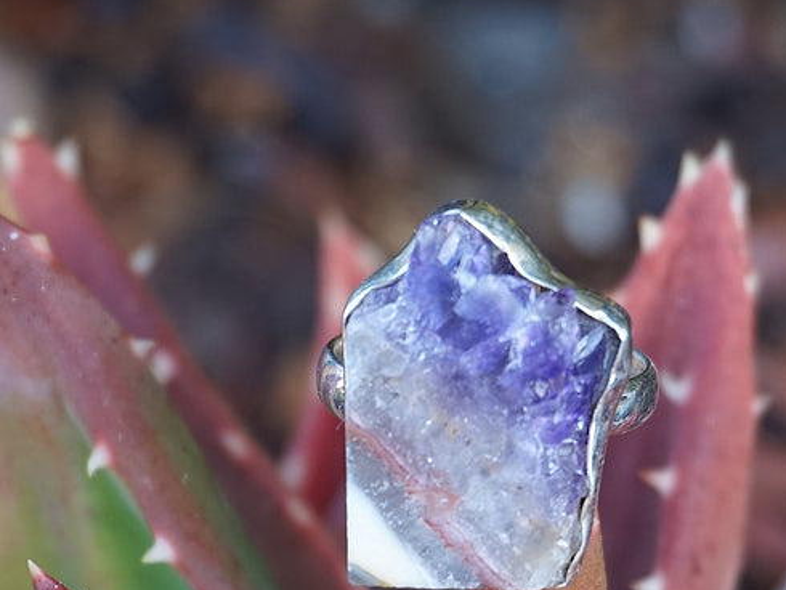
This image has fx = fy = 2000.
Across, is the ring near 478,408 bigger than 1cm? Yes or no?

Yes

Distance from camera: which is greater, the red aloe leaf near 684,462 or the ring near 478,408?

The red aloe leaf

